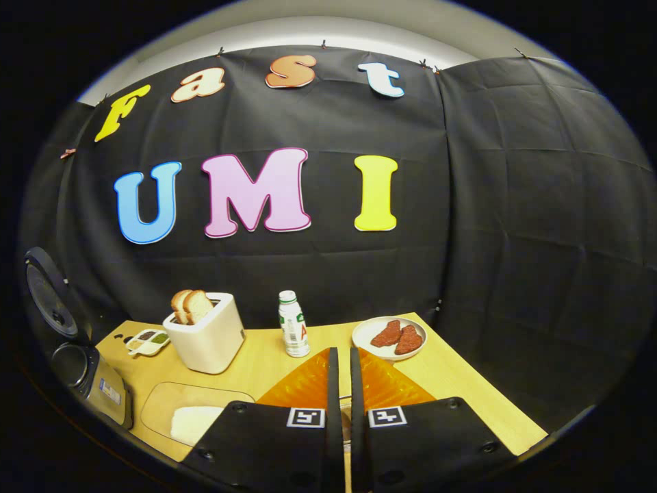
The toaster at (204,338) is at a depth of 15.0 in.
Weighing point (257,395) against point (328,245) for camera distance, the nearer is point (257,395).
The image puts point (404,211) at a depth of 31.4 in.
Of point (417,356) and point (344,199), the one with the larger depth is point (344,199).
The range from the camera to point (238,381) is 15.1 in.
